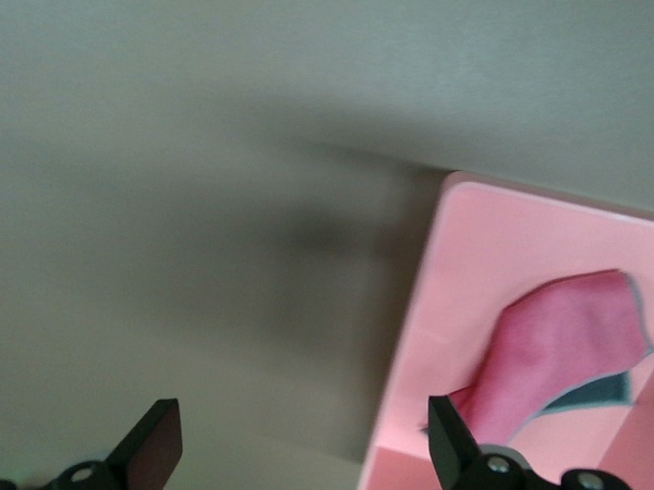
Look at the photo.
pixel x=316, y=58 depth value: 33.4 cm
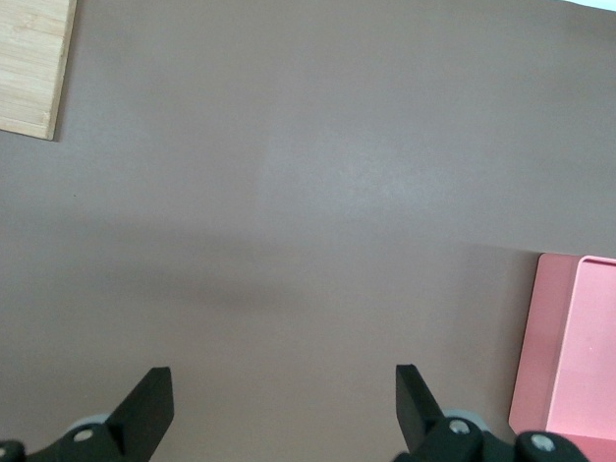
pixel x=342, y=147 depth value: 59.8 cm
